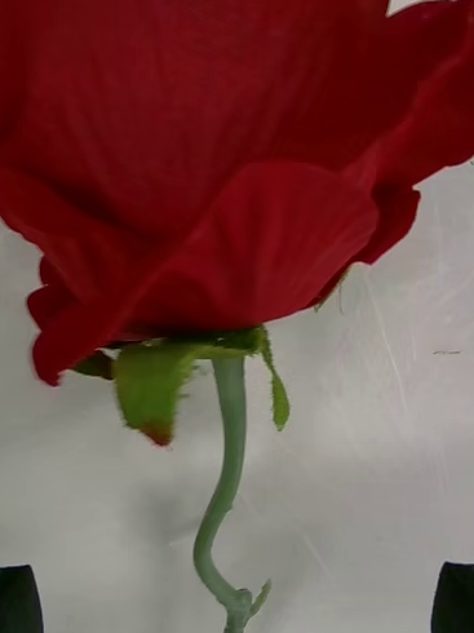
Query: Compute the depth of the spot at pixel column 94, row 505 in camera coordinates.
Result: 142mm
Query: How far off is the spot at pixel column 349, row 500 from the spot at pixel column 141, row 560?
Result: 65mm
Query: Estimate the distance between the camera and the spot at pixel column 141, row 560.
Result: 150mm
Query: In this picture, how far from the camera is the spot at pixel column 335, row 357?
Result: 134mm
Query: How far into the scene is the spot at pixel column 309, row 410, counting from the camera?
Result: 138mm
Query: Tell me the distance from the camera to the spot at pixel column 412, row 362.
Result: 136mm
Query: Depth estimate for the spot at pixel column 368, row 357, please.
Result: 134mm
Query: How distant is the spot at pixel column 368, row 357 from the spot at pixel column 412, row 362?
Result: 12mm
